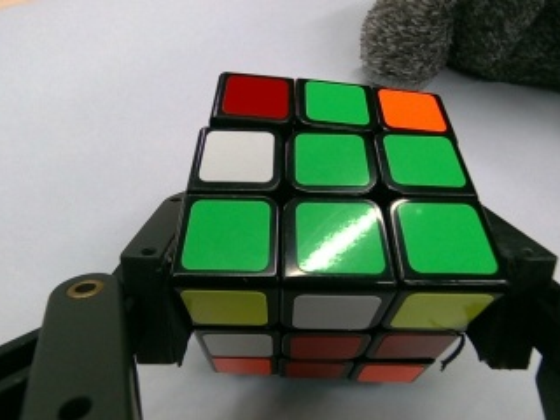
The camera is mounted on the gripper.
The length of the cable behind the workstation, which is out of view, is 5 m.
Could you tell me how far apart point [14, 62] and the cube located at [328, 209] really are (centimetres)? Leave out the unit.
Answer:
24.6
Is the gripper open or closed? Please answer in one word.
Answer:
Closed
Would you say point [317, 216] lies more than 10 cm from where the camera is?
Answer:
No.
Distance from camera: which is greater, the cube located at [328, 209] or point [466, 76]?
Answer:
point [466, 76]
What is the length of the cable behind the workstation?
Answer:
The cable behind the workstation is 5 m long.
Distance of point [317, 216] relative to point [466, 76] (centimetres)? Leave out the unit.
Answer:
19.7
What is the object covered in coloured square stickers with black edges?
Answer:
A Rubik's cube
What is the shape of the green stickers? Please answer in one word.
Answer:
Square
